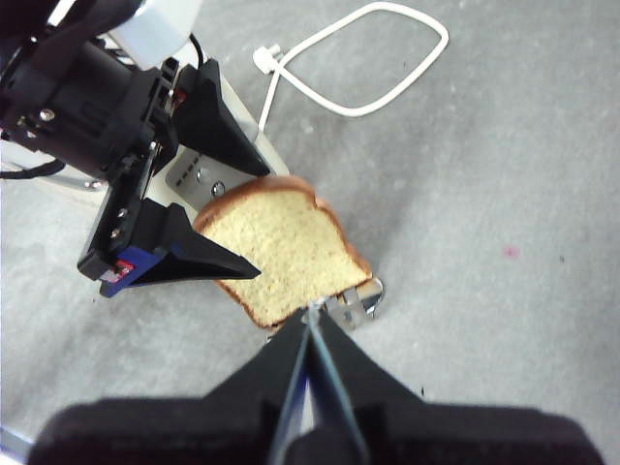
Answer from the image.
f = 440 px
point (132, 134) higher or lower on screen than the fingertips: Higher.
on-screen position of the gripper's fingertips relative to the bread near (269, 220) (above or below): Below.
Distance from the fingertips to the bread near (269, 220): 182 millimeters.
